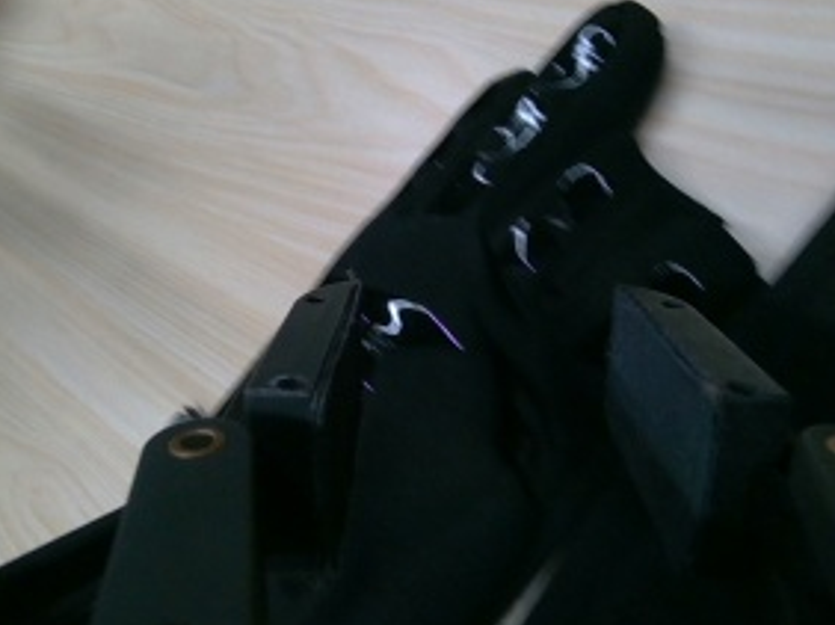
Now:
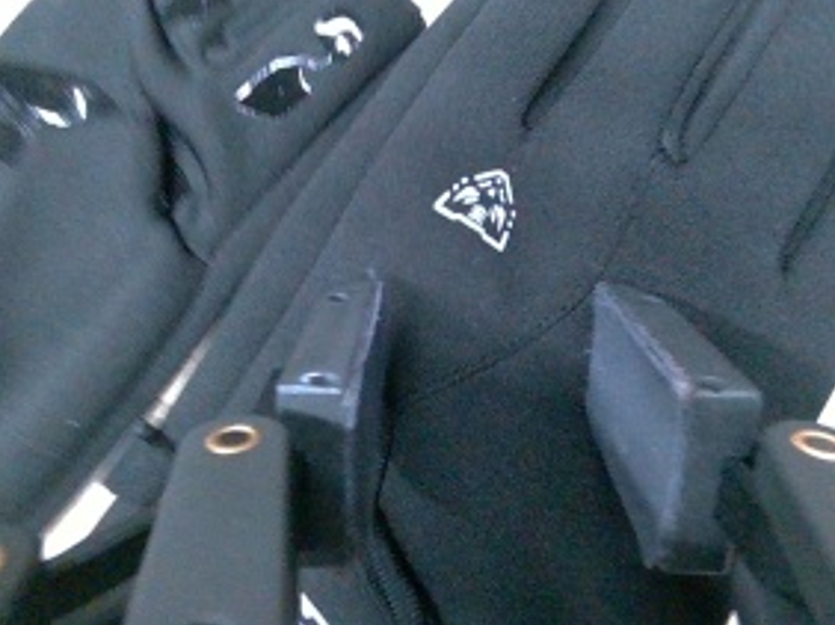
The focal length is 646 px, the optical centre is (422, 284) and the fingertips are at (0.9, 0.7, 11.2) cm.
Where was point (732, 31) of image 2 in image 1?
out of view
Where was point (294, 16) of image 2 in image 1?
[627, 265]
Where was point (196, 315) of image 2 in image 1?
[537, 553]
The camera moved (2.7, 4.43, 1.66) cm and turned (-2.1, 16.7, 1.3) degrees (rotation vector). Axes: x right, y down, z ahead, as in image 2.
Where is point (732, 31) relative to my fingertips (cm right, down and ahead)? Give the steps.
Same point in image 1: out of view, so can't triangulate
Depth by eye ≈ 10.2 cm
Right of the camera = (x - centre x) · depth / focal length = (732 - 422) · 10.2 / 646 = 4.9 cm
Down from the camera = (y - centre y) · depth / focal length = (31 - 284) · 10.2 / 646 = -4.0 cm
Offset = (right, down, depth) - fingertips = (4.9, -4.0, 10.2) - (0.9, 0.7, 11.2) = (4.0, -4.7, -1.0) cm
If I closed now, would that point be between the fingertips? no
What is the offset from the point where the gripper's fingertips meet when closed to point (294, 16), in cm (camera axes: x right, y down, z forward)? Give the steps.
Same point in image 1: (627, 265)
Lens distortion: small
Corrected for the turn = (627, 265) rotated by (2.1, -16.7, -1.3) degrees = (432, 240)
Shift in y = 240 - 16 = 224 px
Pixels from centre = 240 - 284 = -44 px
Depth = (focal length · move down - pixels from centre · move ahead) / shift = (646 · 4.43 - (-44) · 1.66) / 224 = (2861.78 - (-73.04)) / 224 = 2934.82 / 224 = 13.1 cm
Right of the camera = (x - centre x) · depth / focal length = (294 - 422) · 13.1 / 646 = -2.6 cm
Down from the camera = (y - centre y) · depth / focal length = (16 - 284) · 13.1 / 646 = -5.4 cm
Offset = (right, down, depth) - fingertips = (-2.6, -5.4, 13.1) - (0.9, 0.7, 11.2) = (-3.5, -6.1, 1.9) cm
If I closed now, would that point be between the fingertips? no
